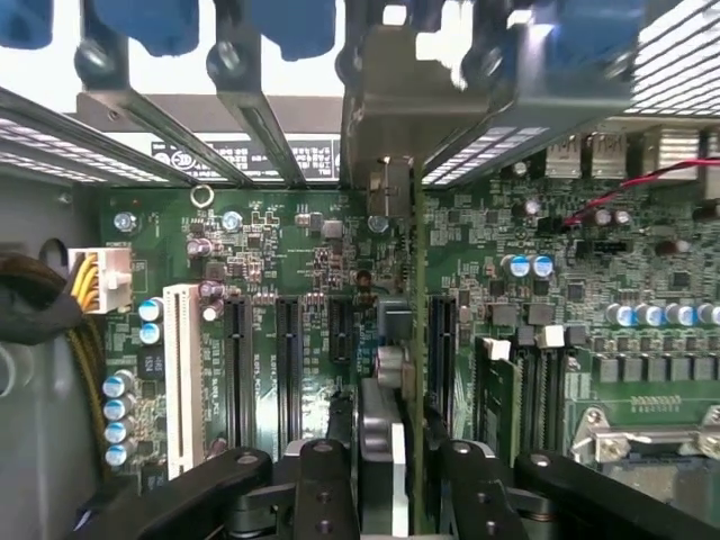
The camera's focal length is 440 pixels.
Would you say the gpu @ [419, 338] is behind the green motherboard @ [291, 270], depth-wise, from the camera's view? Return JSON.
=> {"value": false}
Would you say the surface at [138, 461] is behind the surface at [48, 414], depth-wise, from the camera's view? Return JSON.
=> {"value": true}
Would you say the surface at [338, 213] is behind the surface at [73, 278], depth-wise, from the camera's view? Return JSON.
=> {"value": true}
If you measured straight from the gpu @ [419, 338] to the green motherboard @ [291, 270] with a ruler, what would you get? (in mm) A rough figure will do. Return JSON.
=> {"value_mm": 80}
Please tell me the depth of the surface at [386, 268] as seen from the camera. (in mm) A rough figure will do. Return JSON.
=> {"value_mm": 180}
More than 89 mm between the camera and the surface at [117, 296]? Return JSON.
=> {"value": true}
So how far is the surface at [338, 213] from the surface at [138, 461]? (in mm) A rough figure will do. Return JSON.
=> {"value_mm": 129}
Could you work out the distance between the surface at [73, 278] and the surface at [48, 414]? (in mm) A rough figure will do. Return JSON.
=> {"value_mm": 51}
